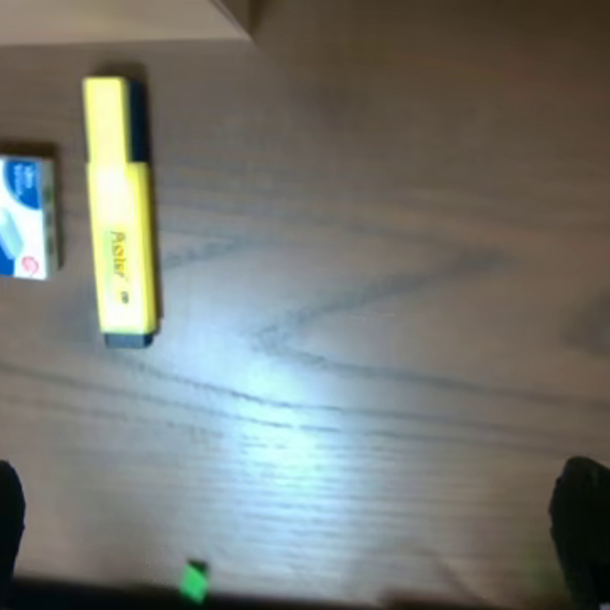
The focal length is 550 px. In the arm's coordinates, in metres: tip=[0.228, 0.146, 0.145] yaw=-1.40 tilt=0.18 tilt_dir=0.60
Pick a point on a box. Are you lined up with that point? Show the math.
Box: pixel (12, 178)
Spot straight below the gripper: (309, 287)
Error right in the image ≈ -0.125 m
Error up in the image ≈ 0.048 m
Image right, in the arm's axes = (cos(yaw), sin(yaw)) = (cos(-1.40), sin(-1.40)) = (0.170, -0.985)
Image up, in the arm's axes = (-sin(yaw), cos(yaw)) = (0.985, 0.170)
Move = error right × image right + error up × image up = -0.125 × (0.170, -0.985) + 0.048 × (0.985, 0.170) = (0.026, 0.131) m
Target = tip + move = (0.228, 0.146) + (0.026, 0.131) = (0.254, 0.277) m
Distance to move = √(0.026² + 0.131²) = 0.134 m
Lined up (within 0.02 m)? 0.134 ≥ 0.02, so no
